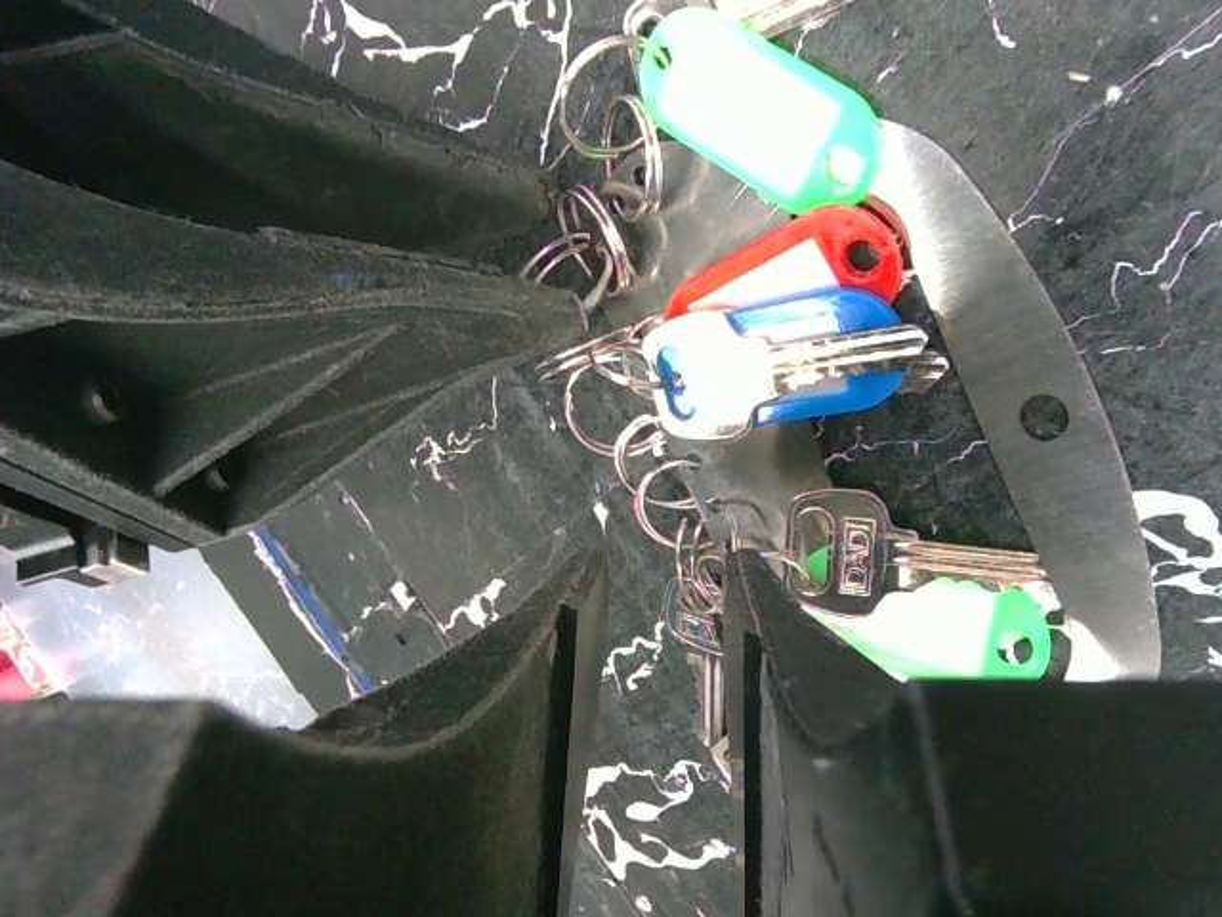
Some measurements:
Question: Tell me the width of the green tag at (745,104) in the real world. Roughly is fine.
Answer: Looks like 21mm.

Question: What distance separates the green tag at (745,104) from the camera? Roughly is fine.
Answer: Close to 143mm.

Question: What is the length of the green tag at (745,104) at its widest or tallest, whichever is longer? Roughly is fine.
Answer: About 48mm.

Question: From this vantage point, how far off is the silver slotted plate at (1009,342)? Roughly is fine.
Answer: I'd estimate 139mm.

